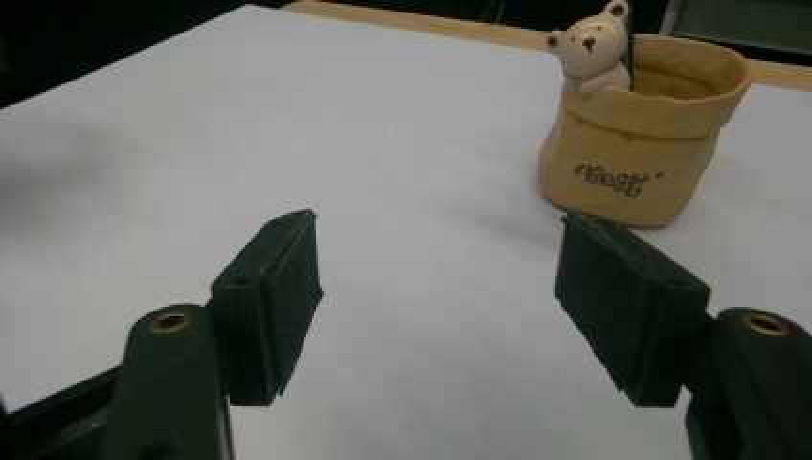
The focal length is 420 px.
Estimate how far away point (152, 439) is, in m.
0.05
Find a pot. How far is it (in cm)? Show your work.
Location: (640, 144)
Endpoints: (562, 90), (711, 159)
Apparent size = sqrt((711 - 562)^2 + (159 - 90)^2) = 164 px
Actual size ≈ 7.7 cm
Depth = focal length * actual size / apparent size = 420 * 7.7 / 164 = 19.7 cm
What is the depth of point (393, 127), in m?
0.33
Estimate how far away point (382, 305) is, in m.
0.21
